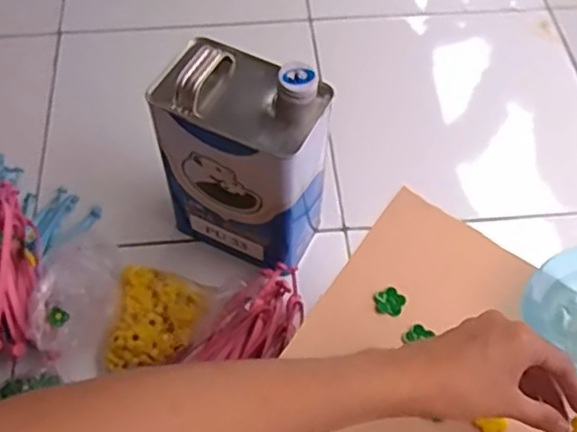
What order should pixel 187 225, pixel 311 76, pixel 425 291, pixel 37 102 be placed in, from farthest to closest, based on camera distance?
pixel 37 102
pixel 187 225
pixel 311 76
pixel 425 291

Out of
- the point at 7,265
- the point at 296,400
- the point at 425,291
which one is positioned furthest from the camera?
the point at 7,265

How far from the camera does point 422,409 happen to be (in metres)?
0.357

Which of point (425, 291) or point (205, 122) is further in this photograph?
point (205, 122)

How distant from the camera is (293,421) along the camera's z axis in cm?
30.3

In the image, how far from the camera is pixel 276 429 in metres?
0.298

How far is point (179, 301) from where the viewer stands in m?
0.736

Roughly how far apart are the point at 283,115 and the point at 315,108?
0.103 feet

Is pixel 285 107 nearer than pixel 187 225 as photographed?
Yes

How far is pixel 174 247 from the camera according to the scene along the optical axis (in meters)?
0.807

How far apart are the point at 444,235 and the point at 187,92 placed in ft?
0.918

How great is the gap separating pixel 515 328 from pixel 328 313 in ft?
0.517

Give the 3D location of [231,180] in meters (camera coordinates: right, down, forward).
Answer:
(-0.059, -0.037, 0.664)

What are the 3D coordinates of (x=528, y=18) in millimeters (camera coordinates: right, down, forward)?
(383, -316, 1026)

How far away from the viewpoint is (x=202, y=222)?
0.764m

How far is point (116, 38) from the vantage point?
40.61 inches

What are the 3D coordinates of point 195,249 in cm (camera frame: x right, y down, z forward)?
(-11.7, 4.3, 81.1)

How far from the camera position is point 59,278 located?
0.687 meters

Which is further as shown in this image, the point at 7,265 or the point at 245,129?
the point at 7,265

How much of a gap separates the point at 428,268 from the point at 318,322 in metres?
0.101

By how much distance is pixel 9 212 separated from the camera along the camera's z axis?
70.3 centimetres

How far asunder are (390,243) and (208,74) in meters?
0.250

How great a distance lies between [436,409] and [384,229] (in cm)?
19.7
